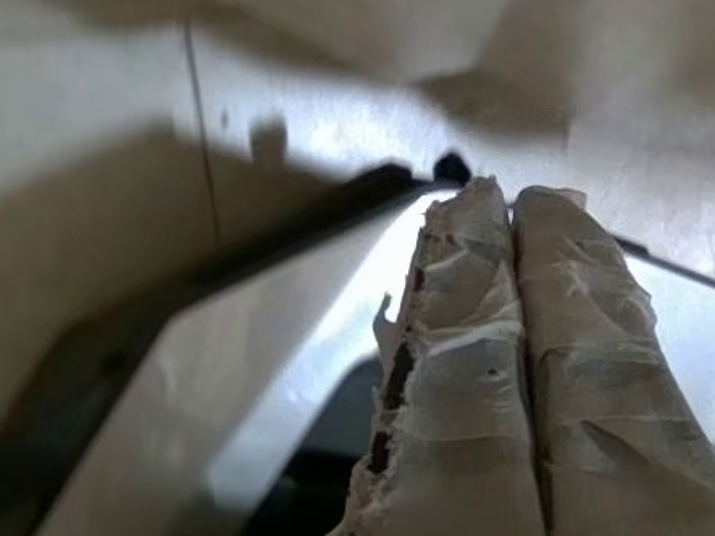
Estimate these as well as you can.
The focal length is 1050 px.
Which one is deeper in the image, the spot at column 4, row 460 or the spot at column 20, row 131? The spot at column 20, row 131.
Give me the depth of the spot at column 597, row 15. Give it in inches. Around 16.3 inches.
From the camera, how far is the spot at column 163, row 422, in inches? Around 20.2 inches.
Find the distance between the spot at column 163, row 422 and the spot at column 128, row 20. Give it in inches. Around 12.6 inches.
How distant is the spot at column 597, row 15 from the spot at column 20, row 131, in inches? Around 16.9 inches.
Give me the depth of the spot at column 221, row 323. Give it in inches. Around 20.3 inches.
